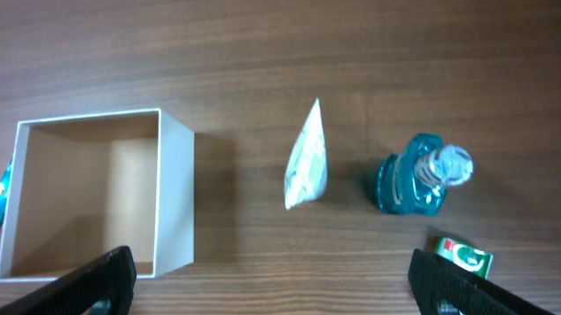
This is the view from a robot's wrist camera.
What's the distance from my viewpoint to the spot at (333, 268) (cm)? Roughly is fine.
It's 37cm away.
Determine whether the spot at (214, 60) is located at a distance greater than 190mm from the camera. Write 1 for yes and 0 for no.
1
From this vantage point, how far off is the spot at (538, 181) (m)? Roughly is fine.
Somewhere near 0.37m.
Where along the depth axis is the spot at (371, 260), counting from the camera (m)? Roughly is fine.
Roughly 0.37m from the viewpoint.
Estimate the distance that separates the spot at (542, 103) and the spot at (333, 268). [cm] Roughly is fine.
Around 36cm.
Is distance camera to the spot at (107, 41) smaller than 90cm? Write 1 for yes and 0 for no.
1
